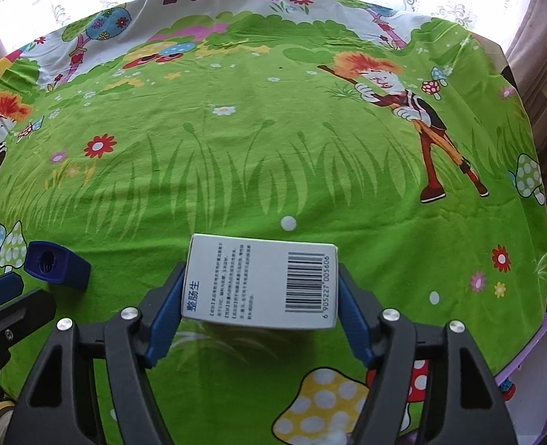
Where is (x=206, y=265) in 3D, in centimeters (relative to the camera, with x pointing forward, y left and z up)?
(9.9, 2.8, -1.8)

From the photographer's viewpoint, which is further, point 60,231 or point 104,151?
point 104,151

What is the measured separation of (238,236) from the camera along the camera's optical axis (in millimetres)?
150

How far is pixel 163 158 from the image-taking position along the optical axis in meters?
0.175

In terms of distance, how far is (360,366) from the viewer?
12.2cm

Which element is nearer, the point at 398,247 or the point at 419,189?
the point at 398,247

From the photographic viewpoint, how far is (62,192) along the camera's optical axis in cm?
15.5

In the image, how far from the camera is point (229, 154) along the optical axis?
180 millimetres

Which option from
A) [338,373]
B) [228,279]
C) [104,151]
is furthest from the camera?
[104,151]

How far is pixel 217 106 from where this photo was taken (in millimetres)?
205

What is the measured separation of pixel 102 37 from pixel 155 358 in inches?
20.46

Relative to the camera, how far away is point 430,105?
24.2cm

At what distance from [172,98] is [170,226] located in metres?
0.145

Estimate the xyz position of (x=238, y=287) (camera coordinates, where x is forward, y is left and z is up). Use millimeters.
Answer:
(96, 14, -27)

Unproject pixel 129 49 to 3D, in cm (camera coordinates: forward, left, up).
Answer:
(27.5, 24.0, 28.3)

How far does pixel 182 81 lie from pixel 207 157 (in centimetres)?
12.8

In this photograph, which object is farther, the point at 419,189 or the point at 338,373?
the point at 419,189

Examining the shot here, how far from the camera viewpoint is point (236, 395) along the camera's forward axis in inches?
4.39

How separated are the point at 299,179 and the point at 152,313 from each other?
0.133 meters

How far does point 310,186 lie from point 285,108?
91 mm

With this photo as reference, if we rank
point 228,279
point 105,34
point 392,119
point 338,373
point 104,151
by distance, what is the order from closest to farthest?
1. point 228,279
2. point 338,373
3. point 104,151
4. point 392,119
5. point 105,34

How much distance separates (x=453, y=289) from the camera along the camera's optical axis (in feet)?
0.466

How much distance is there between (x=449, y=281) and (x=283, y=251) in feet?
0.460
